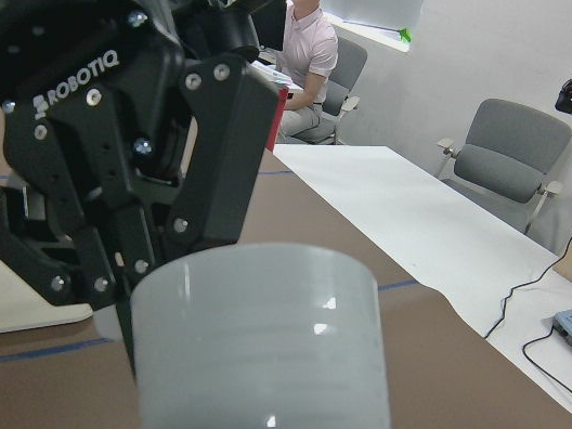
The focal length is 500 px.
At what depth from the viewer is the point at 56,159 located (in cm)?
19.2

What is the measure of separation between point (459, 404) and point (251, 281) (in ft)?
1.885

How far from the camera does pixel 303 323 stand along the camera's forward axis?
129 millimetres

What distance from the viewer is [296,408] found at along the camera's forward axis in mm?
122

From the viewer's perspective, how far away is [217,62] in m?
0.172

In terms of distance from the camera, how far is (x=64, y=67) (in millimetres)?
194

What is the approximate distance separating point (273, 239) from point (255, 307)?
720mm

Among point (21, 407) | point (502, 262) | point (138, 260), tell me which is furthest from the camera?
point (502, 262)

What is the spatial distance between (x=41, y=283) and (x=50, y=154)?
5.2 centimetres

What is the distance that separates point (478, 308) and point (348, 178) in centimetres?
56.8

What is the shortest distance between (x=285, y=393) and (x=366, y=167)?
149.4 centimetres

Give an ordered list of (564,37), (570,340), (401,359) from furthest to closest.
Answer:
(564,37), (570,340), (401,359)

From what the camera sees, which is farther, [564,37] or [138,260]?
[564,37]

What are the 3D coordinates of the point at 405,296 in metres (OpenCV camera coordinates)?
(0.188, 0.129, 0.794)

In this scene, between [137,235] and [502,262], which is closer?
[137,235]

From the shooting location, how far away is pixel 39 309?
1.871 feet

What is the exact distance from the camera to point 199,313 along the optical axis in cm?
12.8

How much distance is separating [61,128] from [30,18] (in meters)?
0.040

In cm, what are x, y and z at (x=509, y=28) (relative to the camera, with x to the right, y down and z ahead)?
(115.4, -95.9, 266.4)

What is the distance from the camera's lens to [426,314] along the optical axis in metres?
0.765

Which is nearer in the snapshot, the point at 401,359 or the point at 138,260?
the point at 138,260

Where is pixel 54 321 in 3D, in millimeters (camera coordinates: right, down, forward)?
(-263, 122, 557)

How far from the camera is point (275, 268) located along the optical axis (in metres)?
0.131
